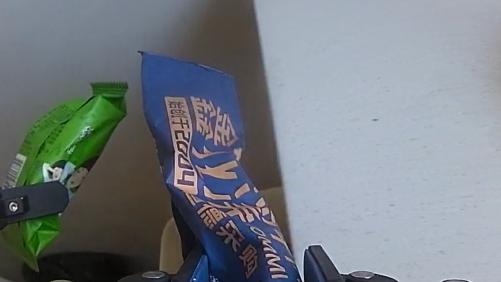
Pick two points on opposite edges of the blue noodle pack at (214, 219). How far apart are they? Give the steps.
Real size ≈ 2.8 cm
Opposite edges: (179, 232), (265, 202)
Size in pixels = √((265 − 179)² + (232 − 202)²) = 91 px
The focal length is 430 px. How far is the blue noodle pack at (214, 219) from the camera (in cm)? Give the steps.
Distance = focal length × real size ÷ size in pixels = 430 × 2.8 ÷ 91 = 13.2 cm
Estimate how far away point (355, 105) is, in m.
0.236
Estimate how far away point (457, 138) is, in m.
0.205
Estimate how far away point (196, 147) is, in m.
0.129
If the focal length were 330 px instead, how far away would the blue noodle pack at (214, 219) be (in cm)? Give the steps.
Distance = focal length × real size ÷ size in pixels = 330 × 2.8 ÷ 91 = 10.2 cm
